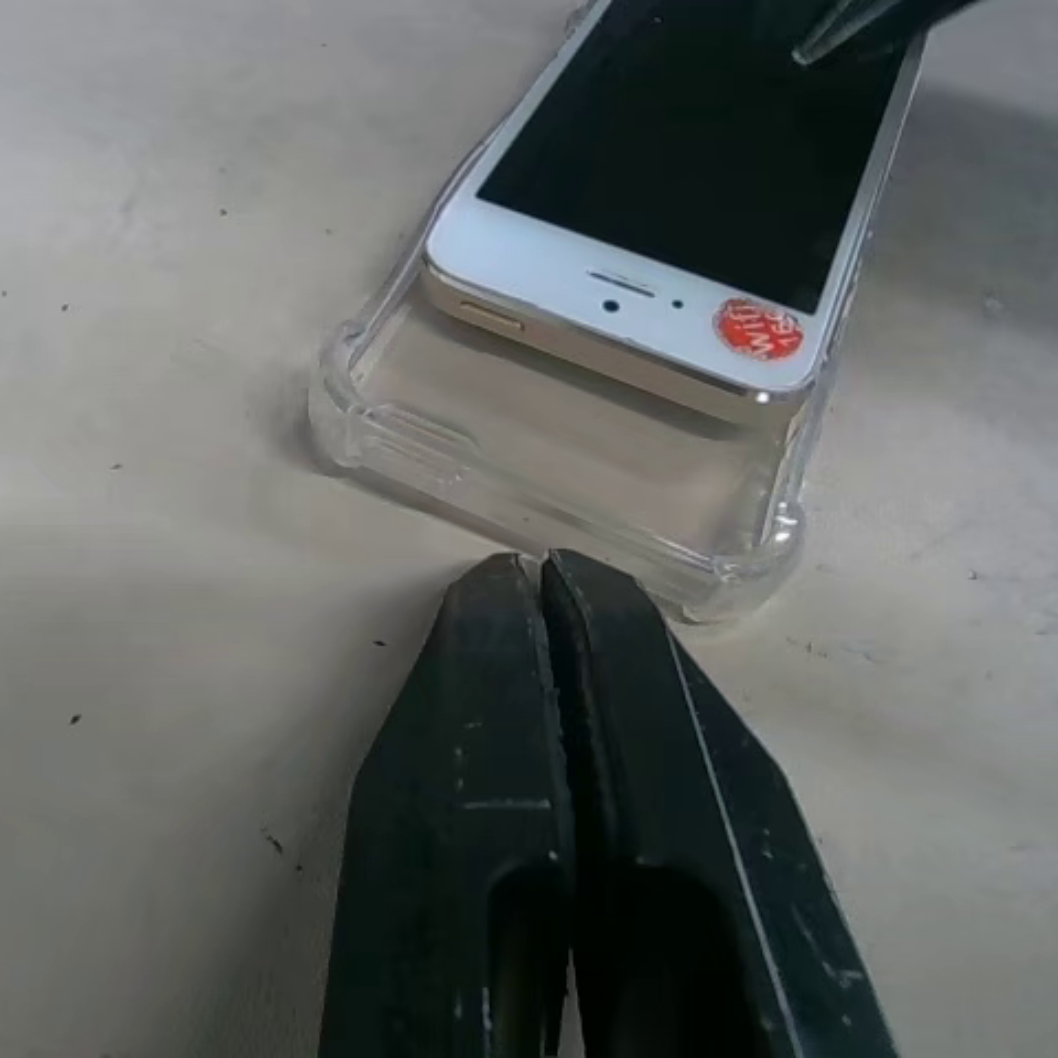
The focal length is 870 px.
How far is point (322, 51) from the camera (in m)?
0.16
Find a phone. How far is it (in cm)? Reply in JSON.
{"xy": [655, 221], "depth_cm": 12.1}
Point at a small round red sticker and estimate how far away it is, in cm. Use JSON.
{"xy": [752, 329], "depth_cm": 11.1}
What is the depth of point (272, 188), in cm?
13.5
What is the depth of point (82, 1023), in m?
0.07
